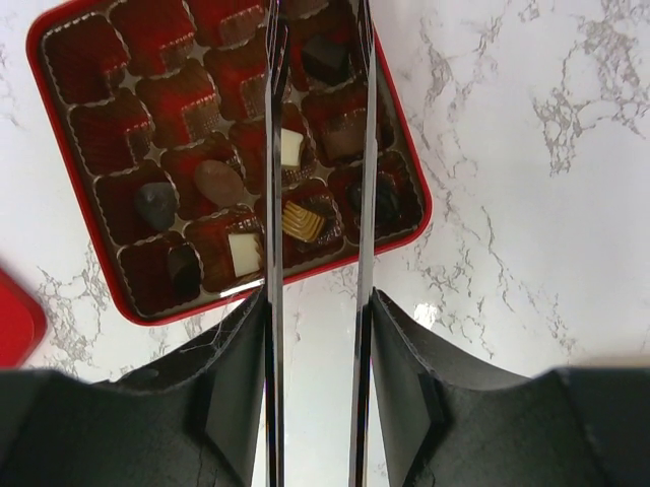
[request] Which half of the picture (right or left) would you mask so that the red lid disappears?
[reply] left
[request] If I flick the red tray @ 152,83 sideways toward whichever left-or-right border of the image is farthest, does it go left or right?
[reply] right
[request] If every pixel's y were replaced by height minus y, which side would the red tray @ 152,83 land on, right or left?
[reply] left
